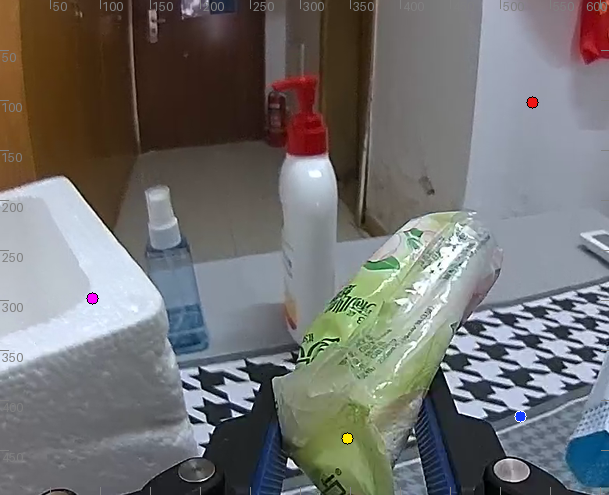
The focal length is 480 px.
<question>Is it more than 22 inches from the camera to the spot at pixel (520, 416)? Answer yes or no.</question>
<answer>No.</answer>
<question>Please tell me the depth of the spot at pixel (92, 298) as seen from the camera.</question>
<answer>5.5 inches.</answer>
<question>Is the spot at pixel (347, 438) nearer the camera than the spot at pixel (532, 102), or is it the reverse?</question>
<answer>The spot at pixel (347, 438).</answer>
